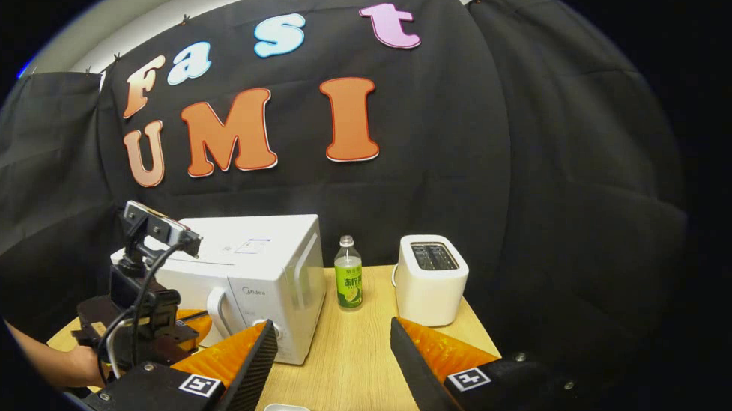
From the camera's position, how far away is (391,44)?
579mm

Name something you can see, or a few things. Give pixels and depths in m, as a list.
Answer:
- drink bottle (348, 273): 0.444 m
- microwave (266, 272): 0.244 m
- wooden table (356, 384): 0.264 m

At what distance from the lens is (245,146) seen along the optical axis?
63.3cm

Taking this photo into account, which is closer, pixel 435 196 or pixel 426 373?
pixel 426 373

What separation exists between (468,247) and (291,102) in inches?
29.66

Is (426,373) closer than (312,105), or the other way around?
(426,373)

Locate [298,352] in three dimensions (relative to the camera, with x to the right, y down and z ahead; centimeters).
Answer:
(-9.1, 24.8, 27.9)

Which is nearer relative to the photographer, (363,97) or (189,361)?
(189,361)

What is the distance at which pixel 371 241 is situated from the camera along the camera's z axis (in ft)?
2.380

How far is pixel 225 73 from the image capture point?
56.6cm

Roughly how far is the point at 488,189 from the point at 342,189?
18.29 inches

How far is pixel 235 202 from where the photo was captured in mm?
673

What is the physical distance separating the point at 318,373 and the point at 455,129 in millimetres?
752

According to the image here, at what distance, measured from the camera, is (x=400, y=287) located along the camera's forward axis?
0.470 metres

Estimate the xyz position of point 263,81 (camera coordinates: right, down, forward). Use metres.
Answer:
(-0.293, -0.442, 0.588)

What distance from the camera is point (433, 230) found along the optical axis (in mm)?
723

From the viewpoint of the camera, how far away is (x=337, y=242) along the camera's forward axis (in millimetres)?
719

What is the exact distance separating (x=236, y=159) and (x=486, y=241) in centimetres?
86.6
